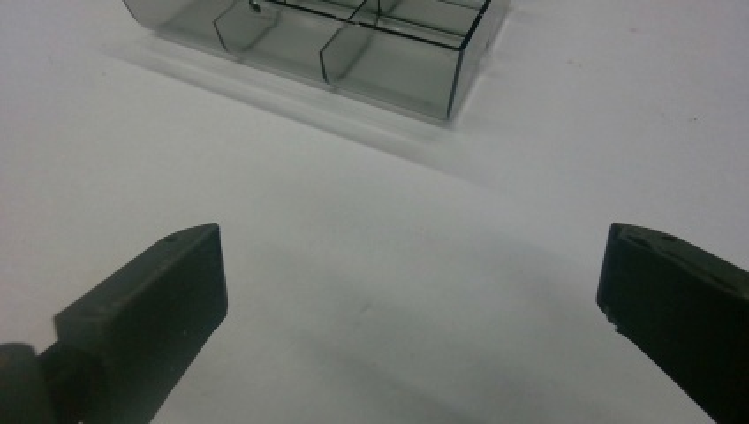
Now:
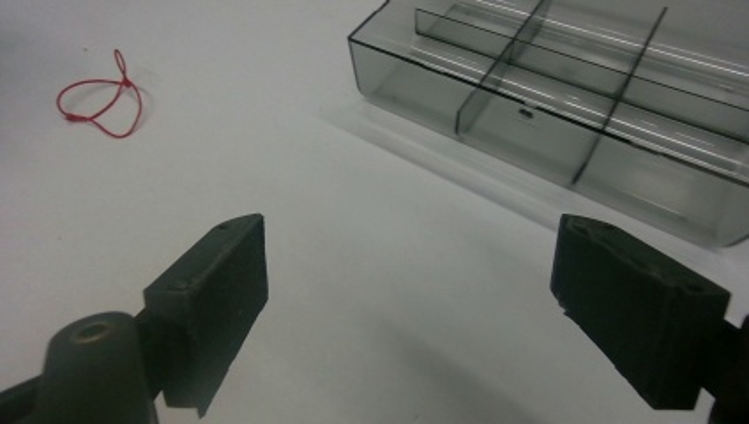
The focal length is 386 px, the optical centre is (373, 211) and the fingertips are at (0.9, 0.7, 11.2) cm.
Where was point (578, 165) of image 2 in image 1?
[341, 67]
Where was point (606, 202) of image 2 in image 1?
[365, 100]
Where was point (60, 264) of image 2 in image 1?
out of view
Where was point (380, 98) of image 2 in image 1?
[167, 29]
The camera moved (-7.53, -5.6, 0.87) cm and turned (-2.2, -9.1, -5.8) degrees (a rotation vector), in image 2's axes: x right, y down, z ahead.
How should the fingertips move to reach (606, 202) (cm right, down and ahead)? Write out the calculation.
In image 1: (365, 100)
Lens distortion: small
Without the rotation = (365, 100) rotated by (2.2, 9.1, 5.8) degrees = (439, 85)
Disparity in x = 439 - 606 = -167 px
Pixels from centre = 439 - 373 = 66 px
Depth = (focal length · move right - pixels from centre · move ahead) / disparity = (386 · (-7.53) - 66 · 0.87) / (-167) = (-2906.58 - 57.42) / (-167) = -2964 / (-167) = 17.7 cm
Right of the camera ≈ 10.8 cm
Down from the camera ≈ -0.4 cm
From the fingertips = (right, down, depth) - fingertips = (10.8, -0.4, 17.7) - (0.9, 0.7, 11.2) = (9.9, -1.1, 6.5) cm
Between the fingers? no
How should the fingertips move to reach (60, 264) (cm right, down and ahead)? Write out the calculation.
In image 1: out of view, so can't triangulate
Estimated depth ≈ 18.4 cm
Right of the camera ≈ -15.1 cm
Down from the camera ≈ 2.5 cm
From the fingertips = (right, down, depth) - fingertips = (-15.1, 2.5, 18.4) - (0.9, 0.7, 11.2) = (-16.0, 1.8, 7.2) cm
Between the fingers? no
